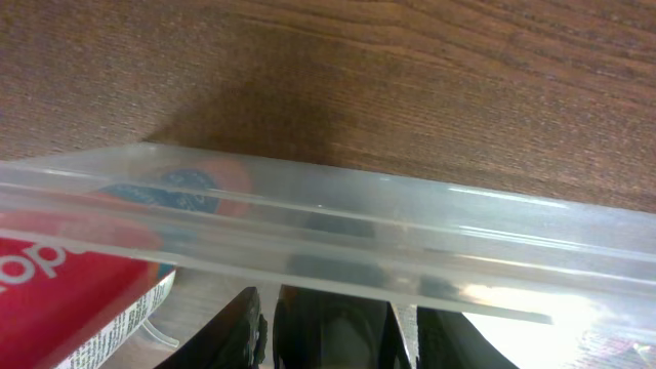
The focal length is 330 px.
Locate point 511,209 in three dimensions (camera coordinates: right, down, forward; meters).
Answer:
(0.080, 0.011, 0.141)

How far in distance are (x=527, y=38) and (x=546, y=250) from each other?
0.09 m

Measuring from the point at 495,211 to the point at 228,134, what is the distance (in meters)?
0.12

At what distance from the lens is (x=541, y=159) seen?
136 millimetres

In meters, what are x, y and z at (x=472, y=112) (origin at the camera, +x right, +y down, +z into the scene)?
(0.059, -0.029, 0.134)

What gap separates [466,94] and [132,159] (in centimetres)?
14.6

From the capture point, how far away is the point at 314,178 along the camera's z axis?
0.14 m

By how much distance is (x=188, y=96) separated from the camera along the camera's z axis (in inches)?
5.62

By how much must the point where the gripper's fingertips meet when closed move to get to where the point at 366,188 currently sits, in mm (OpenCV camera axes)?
(18, -33, 50)

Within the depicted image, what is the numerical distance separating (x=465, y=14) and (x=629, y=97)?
0.07 metres

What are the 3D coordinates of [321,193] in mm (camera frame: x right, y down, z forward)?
(-2, 4, 147)

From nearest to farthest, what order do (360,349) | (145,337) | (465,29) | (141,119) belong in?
(360,349) < (465,29) < (141,119) < (145,337)

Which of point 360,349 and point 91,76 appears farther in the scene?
point 91,76

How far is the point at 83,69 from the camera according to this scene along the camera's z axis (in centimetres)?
14.4

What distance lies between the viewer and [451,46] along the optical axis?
0.420ft

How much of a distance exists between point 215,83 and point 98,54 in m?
0.05

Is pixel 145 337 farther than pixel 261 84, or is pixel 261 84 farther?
pixel 145 337

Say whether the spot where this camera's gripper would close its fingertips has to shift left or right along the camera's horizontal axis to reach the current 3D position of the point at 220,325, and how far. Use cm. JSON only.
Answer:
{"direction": "left", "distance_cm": 2.1}

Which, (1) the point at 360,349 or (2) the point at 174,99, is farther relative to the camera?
(2) the point at 174,99

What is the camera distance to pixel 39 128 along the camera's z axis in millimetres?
153

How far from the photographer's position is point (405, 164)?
14.2 cm

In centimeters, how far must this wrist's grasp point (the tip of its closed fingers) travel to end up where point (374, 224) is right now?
5.9

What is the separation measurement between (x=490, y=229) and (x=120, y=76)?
175 millimetres

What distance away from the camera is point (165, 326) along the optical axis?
176 millimetres

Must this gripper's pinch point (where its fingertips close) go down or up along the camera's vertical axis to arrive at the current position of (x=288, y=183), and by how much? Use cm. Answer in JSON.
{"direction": "up", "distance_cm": 3.5}

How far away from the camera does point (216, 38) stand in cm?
13.5

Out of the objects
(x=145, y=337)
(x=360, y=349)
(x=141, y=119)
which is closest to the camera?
(x=360, y=349)
